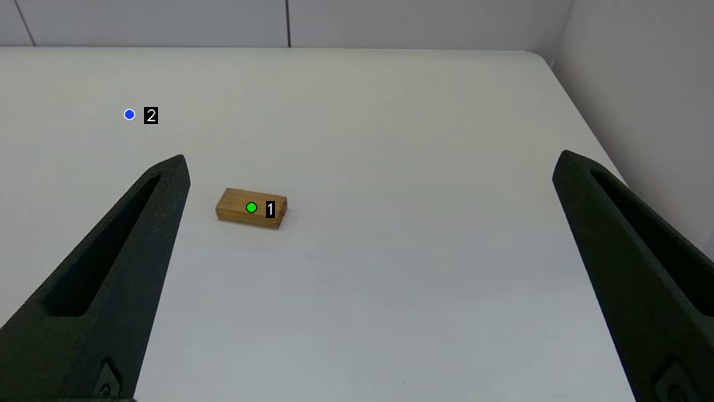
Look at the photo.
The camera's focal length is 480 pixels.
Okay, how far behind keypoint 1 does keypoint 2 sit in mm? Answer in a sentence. The depth of keypoint 2 exceeds that of keypoint 1 by 137 millimeters.
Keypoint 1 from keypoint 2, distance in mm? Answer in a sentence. Measured point to point, keypoint 1 and keypoint 2 are 249 millimeters apart.
